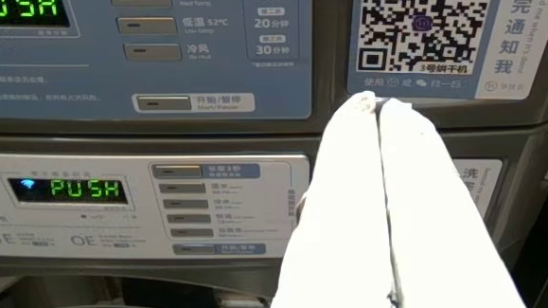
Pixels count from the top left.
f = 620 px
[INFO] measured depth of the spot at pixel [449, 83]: 330 mm.
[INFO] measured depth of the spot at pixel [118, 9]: 295 mm.
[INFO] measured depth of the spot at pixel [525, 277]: 586 mm.
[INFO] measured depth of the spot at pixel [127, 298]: 521 mm.
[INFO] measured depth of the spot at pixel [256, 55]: 312 mm.
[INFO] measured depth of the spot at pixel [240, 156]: 368 mm.
